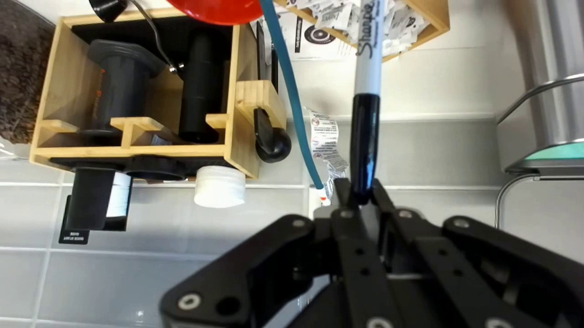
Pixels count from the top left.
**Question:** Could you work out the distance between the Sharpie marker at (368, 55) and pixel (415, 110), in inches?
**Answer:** Straight line: 14.3 inches.

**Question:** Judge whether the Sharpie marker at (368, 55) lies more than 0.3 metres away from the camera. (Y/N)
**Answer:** N

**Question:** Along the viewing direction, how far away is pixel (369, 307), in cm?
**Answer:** Approximately 7.3 centimetres.

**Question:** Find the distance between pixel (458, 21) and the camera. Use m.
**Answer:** Somewhere near 0.435 metres.

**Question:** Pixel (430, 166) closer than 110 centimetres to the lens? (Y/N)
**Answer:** Y

